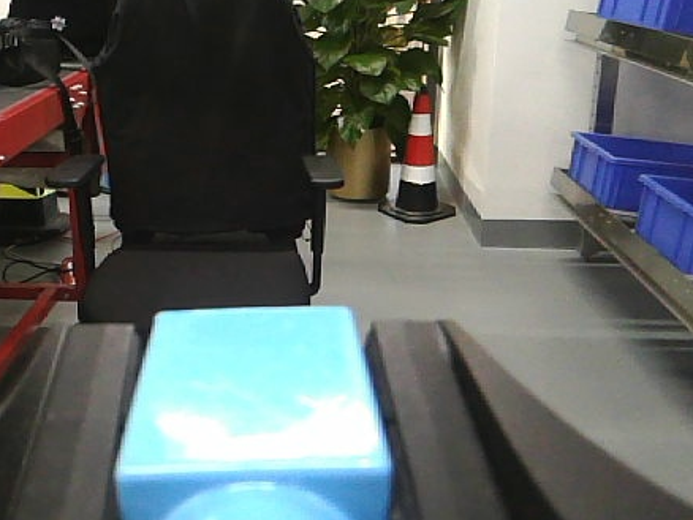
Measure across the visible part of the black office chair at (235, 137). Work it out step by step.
Physical size ≈ 50.7 cm
Endpoints: (104, 129), (314, 143)
Size in pixels = sqrt((314 - 104)^2 + (143 - 129)^2) = 210 px
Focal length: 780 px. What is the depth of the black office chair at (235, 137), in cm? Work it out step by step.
Depth = focal length * physical size / size in pixels = 780 * 50.7 / 210 = 188.3 cm
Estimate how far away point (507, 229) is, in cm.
282.7
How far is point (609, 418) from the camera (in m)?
1.88
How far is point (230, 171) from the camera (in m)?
1.92
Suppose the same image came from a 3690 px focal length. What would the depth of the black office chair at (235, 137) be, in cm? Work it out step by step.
Depth = focal length * physical size / size in pixels = 3690 * 50.7 / 210 = 890.9 cm
